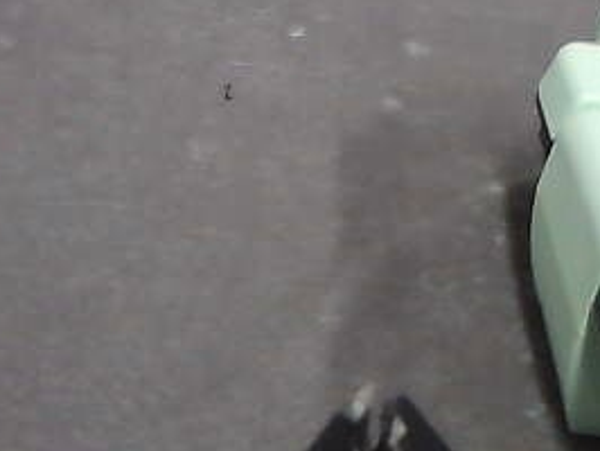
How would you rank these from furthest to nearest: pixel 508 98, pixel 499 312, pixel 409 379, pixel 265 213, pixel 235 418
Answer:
pixel 508 98 > pixel 265 213 > pixel 499 312 > pixel 409 379 > pixel 235 418

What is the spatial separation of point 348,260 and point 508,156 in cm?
12.1

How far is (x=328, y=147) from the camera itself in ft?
1.441

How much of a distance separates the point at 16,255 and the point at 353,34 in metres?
0.256

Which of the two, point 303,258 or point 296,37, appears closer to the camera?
point 303,258

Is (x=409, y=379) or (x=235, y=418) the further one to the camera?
(x=409, y=379)

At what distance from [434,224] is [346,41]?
17.0cm

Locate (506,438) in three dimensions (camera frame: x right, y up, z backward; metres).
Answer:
(0.062, -0.064, -0.306)

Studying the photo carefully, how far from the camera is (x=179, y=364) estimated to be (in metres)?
0.316

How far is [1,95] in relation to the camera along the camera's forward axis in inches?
17.25

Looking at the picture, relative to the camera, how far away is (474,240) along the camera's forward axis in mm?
395

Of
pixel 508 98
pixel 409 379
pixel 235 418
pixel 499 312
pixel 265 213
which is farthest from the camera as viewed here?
pixel 508 98

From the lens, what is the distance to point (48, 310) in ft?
1.077

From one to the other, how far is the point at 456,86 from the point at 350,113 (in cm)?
7.1

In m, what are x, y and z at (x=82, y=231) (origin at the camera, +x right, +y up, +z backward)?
(-0.076, -0.002, -0.365)

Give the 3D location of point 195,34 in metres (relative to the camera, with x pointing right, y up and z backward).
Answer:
(-0.052, 0.096, -0.517)

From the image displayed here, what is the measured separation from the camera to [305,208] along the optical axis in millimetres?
397

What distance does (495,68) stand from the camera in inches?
21.00

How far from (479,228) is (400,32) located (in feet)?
0.623

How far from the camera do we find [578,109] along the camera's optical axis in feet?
1.091

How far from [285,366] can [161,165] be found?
121mm

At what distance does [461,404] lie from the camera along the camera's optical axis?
0.316 meters
